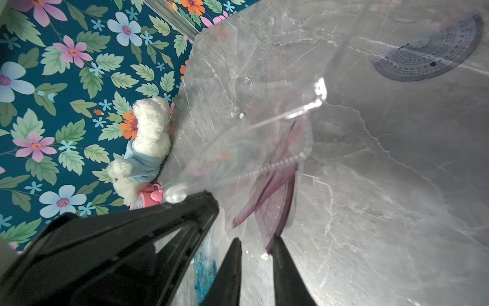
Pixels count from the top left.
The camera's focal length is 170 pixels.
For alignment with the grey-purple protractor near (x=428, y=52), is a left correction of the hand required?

no

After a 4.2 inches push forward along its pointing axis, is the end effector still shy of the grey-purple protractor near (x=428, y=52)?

yes

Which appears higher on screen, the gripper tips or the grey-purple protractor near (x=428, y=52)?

the grey-purple protractor near (x=428, y=52)

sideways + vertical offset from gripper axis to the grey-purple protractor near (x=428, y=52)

right: 8.2 inches and up: 3.7 inches

